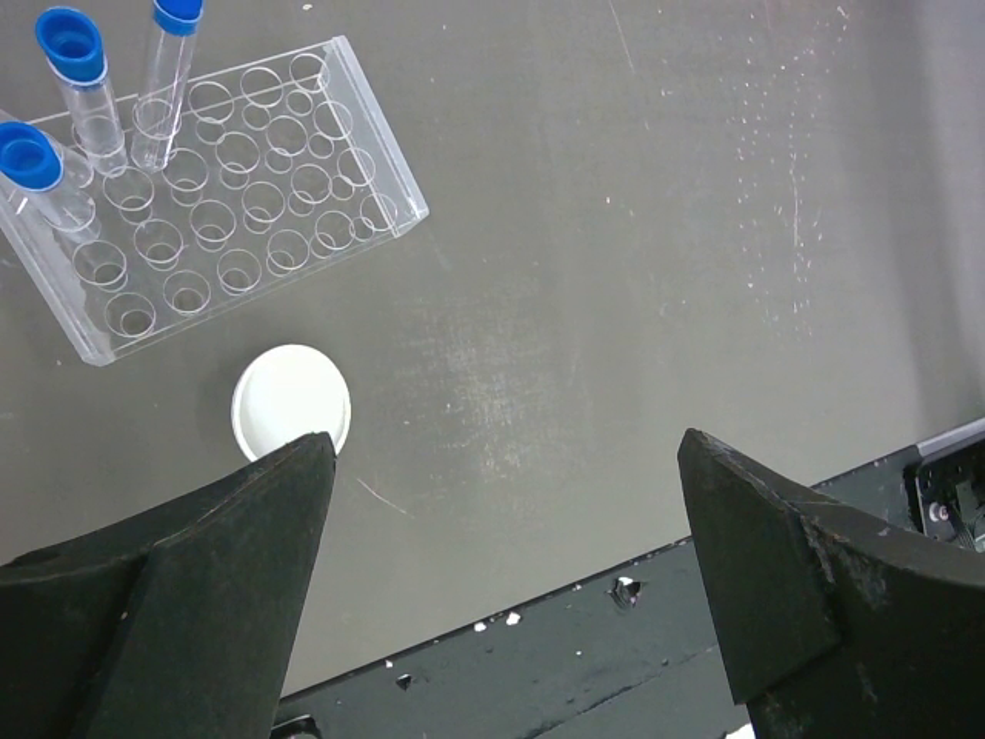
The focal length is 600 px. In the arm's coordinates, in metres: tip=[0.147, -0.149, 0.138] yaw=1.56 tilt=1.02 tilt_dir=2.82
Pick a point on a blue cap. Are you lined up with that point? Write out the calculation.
Blue cap: pixel (28, 160)
Going straight down, the gripper lands at: (377, 433)
Offset right in the picture ≈ -0.111 m
Offset up in the picture ≈ 0.073 m
Picture right, in the arm's axes = (cos(yaw), sin(yaw)) = (cos(1.56), sin(1.56)) = (0.011, 1.000)
Picture up, in the arm's axes = (-sin(yaw), cos(yaw)) = (-1.000, 0.011)
Move = offset right × picture right + offset up × picture up = -0.111 × (0.011, 1.000) + 0.073 × (-1.000, 0.011) = (-0.074, -0.110) m
New position = tip + move = (0.147, -0.149) + (-0.074, -0.110) = (0.073, -0.259) m
Distance to move = √((-0.074)² + (-0.110)²) = 0.133 m
Lined up (within 0.02 m)? 0.133 ≥ 0.02, so no
